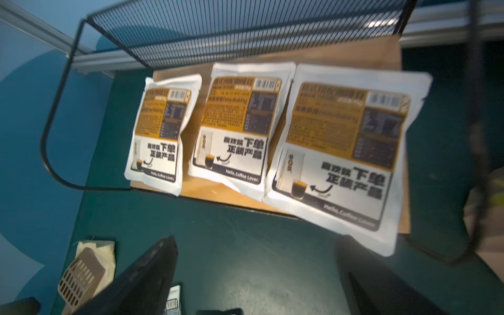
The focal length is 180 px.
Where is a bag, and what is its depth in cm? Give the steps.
Position in the image: (170, 95)
Edges: (151, 186), (172, 78)
Size in the image = √((172 − 151)² + (186 − 78)²) = 110 px
True size ≈ 11.8 cm
Distance = focal length × true size / size in the image = 180 × 11.8 / 110 = 19.3 cm
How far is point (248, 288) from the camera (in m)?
0.31
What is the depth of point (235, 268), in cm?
32.5
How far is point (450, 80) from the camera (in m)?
0.27
